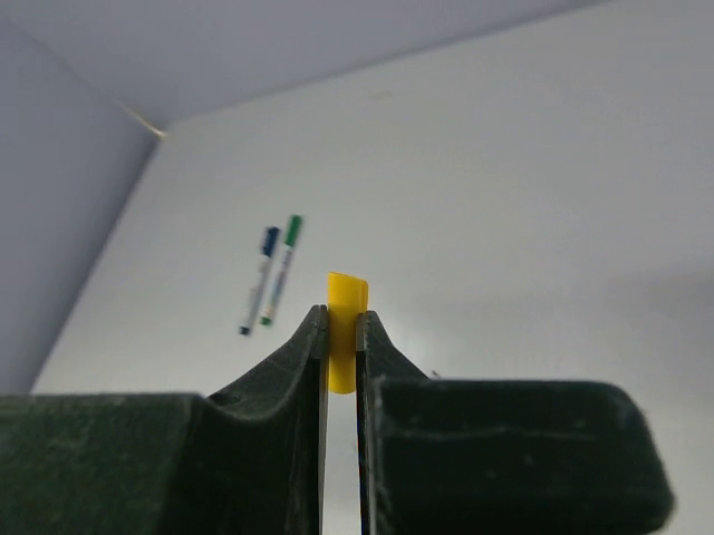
In the real scene, pixel (447, 68) and pixel (692, 463) are separated by 46.8 centimetres, point to point.
From the lens, pixel (55, 322) is about 73.9 centimetres away.
Pixel (692, 463) is at a depth of 26.7 centimetres.
Of pixel (403, 298) and pixel (12, 326), the one farther from the camera is pixel (12, 326).
